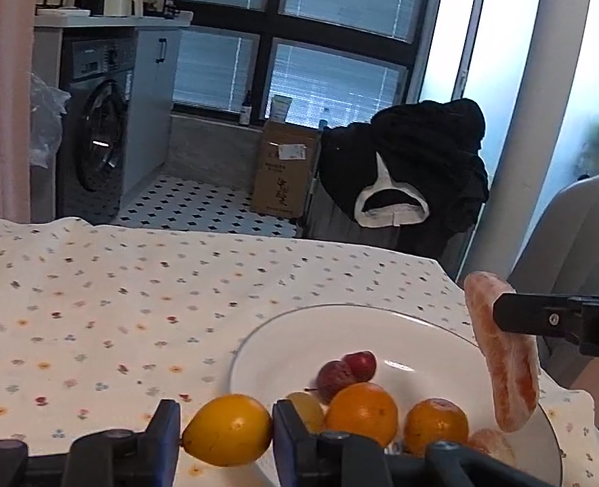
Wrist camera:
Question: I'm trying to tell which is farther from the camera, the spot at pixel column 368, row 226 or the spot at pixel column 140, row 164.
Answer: The spot at pixel column 140, row 164.

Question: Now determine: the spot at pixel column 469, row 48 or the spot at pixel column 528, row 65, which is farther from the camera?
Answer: The spot at pixel column 469, row 48.

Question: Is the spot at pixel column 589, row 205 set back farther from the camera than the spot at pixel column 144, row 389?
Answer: Yes.

